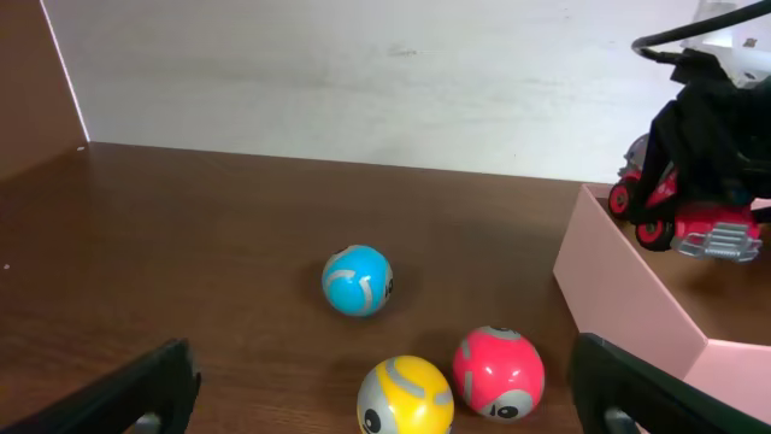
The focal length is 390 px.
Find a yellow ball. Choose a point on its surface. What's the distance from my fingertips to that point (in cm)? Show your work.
Where the fingertips would meet: pixel (382, 356), depth: about 9.5 cm
Yellow ball: pixel (405, 405), depth: about 21.8 cm
Ahead = object depth - fingertip depth = 21.8 - 9.5 = 12.3 cm
Right of the fingertips: about 1.2 cm
Down from the fingertips: about 7.1 cm
Straight-line distance = sqrt(ahead^2 + right^2 + down^2) = sqrt(12.3^2 + 1.2^2 + 7.1^2) = 14.3 cm
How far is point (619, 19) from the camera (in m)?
0.509
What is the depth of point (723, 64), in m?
0.254
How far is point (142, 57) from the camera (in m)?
0.600
